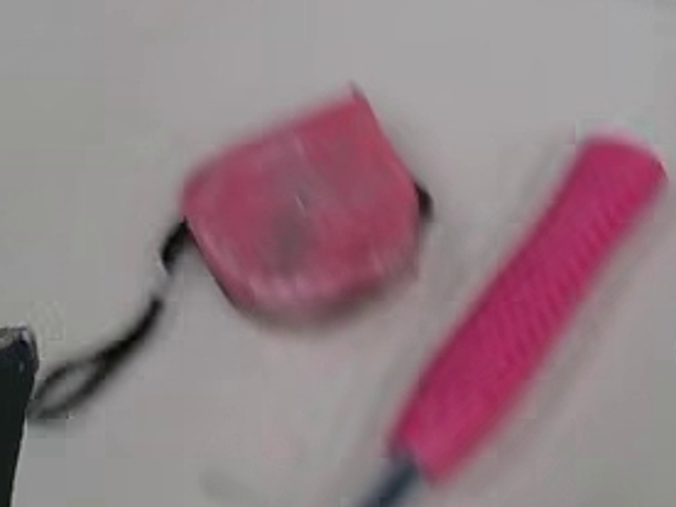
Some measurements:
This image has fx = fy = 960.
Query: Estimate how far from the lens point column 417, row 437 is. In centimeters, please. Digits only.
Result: 20.8
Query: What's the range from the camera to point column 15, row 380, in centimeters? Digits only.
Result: 9.8
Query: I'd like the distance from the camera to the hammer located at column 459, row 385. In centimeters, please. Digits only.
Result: 21.4
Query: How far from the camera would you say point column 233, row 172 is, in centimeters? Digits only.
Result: 25.4
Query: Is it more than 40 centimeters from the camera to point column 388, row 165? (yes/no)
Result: no
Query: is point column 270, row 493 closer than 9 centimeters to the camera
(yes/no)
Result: no
